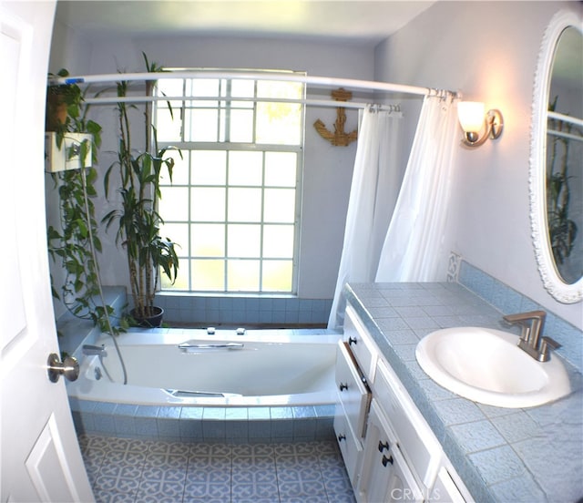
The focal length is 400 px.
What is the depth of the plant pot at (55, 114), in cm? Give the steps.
Opposite edges: (55, 93), (55, 131)
Physical span ≈ 17.0 cm
Span in pixels = 131 - 93 = 38 px
Depth = focal length · physical span / span in pixels = 400 · 17.0 / 38 = 178.9 cm
